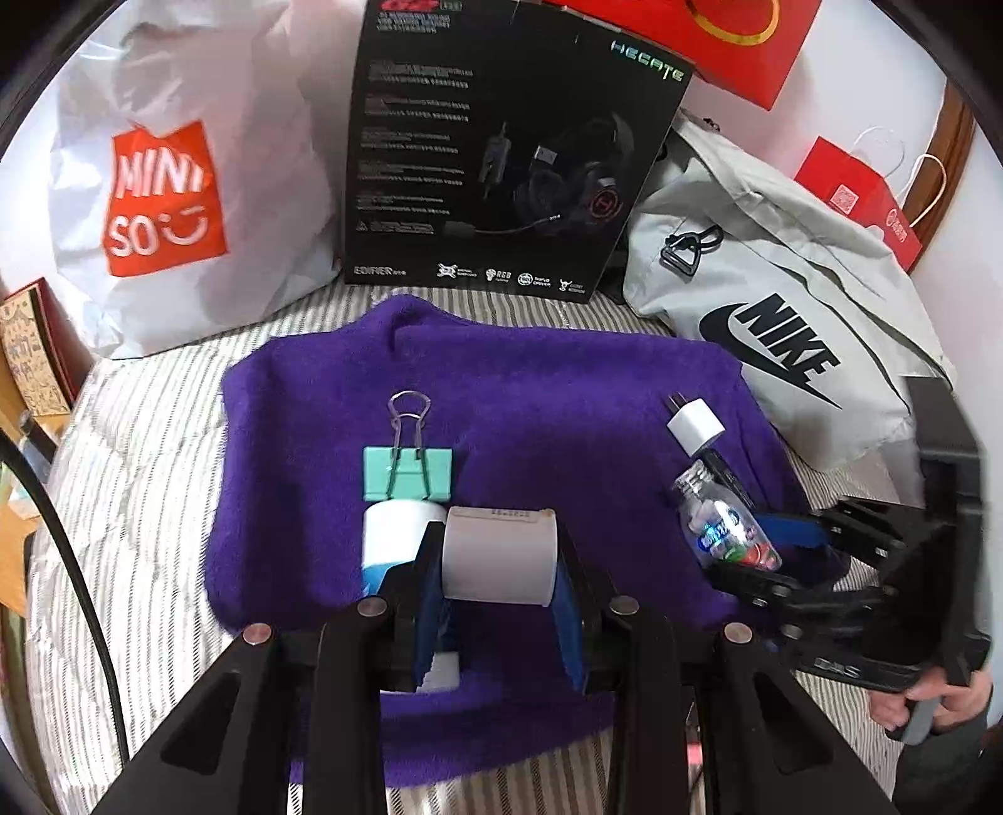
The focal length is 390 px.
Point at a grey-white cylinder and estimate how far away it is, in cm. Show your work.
Location: (499, 555)
Opposite edges: (443, 551), (556, 558)
Size in the image = sqrt((556 - 443)**2 + (558 - 551)**2) = 113 px
Physical size ~ 3.0 cm
Distance from the camera = focal length * physical size / size in the image = 390 * 3.0 / 113 = 10.4 cm
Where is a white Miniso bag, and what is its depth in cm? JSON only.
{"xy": [214, 173], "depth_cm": 10.7}
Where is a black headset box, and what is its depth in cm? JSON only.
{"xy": [506, 131], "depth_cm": 18.4}
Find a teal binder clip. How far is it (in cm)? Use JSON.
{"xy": [395, 471], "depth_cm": 17.3}
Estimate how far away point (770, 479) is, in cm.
22.3
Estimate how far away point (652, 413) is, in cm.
25.1
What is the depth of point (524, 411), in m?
0.228
